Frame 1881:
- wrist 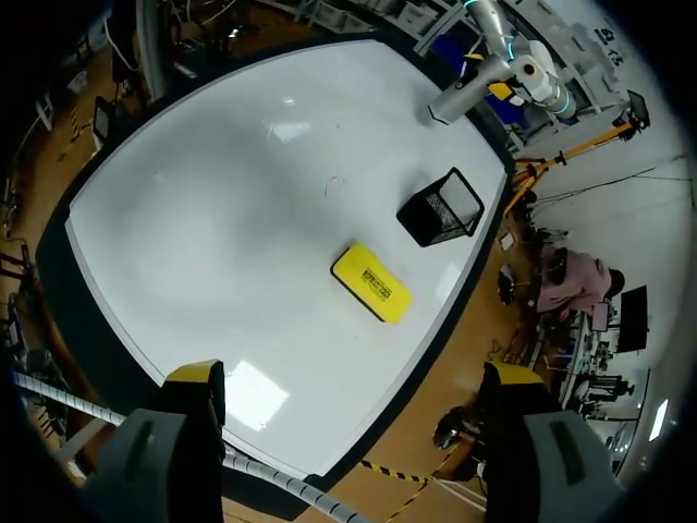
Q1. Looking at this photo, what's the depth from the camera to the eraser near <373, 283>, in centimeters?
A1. 28.3 cm

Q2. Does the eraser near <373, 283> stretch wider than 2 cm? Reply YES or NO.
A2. YES

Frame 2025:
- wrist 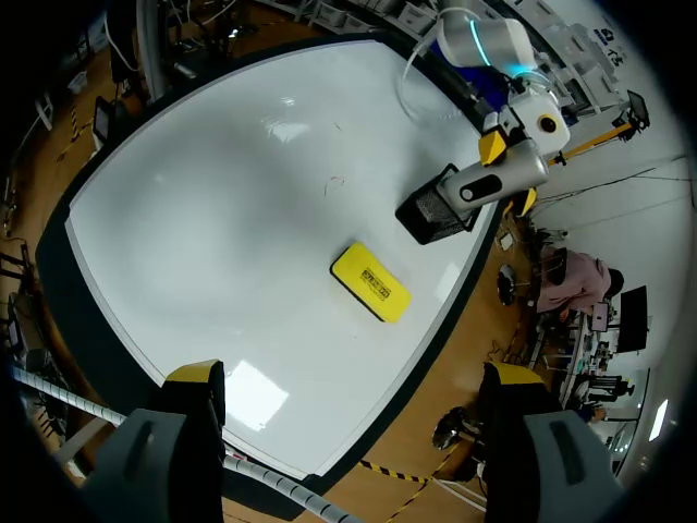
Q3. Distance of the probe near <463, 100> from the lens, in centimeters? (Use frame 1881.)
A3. 28.2 cm

